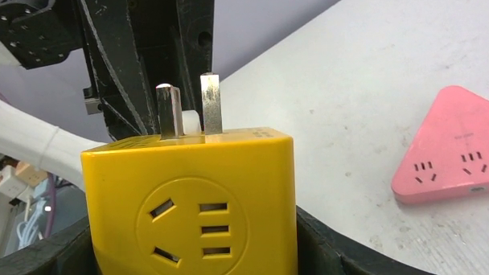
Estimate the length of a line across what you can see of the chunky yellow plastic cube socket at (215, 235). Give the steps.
Actual span ≈ 5.6 cm
Opposite edges: (92, 242), (295, 231)
Span in pixels = √((295 - 92)² + (242 - 231)²) = 203 px
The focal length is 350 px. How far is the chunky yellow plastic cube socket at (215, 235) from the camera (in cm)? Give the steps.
Depth = focal length × actual span / span in pixels = 350 × 5.6 / 203 = 9.7 cm
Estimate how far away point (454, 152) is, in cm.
34.8
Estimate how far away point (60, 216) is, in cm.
79.4
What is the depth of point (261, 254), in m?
0.094
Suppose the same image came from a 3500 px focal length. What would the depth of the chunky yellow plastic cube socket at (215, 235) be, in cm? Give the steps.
Depth = focal length × actual span / span in pixels = 3500 × 5.6 / 203 = 96.6 cm
